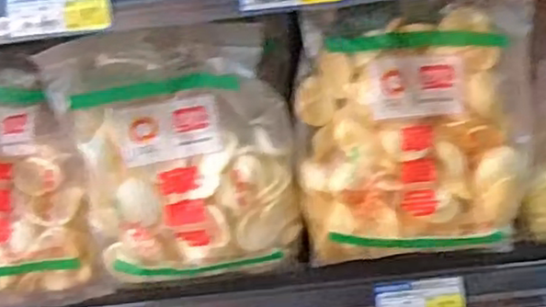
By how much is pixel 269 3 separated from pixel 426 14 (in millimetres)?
130

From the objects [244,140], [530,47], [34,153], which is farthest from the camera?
[34,153]

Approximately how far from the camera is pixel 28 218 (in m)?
0.63

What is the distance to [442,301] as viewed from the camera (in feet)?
2.04

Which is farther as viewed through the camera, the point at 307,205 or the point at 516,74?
the point at 307,205

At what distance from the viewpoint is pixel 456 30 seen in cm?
53.9

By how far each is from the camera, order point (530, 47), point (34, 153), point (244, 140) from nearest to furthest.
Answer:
point (530, 47), point (244, 140), point (34, 153)

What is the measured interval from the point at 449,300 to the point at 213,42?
312 mm

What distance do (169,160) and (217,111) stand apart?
5.7 centimetres

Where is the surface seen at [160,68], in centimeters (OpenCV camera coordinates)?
(-9.1, -6.9, 56.2)

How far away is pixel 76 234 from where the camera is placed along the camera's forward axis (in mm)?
627

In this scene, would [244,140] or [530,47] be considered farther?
[244,140]

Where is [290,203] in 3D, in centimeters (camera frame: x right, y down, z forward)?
(1.6, 4.3, 59.6)

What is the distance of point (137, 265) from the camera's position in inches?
23.53

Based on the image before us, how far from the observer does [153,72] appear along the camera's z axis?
0.56 m

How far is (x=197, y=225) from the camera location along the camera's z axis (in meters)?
0.58

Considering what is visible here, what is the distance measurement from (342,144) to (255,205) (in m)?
0.09

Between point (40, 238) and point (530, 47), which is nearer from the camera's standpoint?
point (530, 47)

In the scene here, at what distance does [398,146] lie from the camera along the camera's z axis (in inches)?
21.93

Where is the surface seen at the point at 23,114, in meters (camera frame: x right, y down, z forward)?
(-0.232, -0.036, 0.647)

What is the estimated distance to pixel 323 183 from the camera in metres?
0.58

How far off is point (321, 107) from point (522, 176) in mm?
181

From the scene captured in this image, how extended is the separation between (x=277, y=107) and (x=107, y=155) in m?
0.15
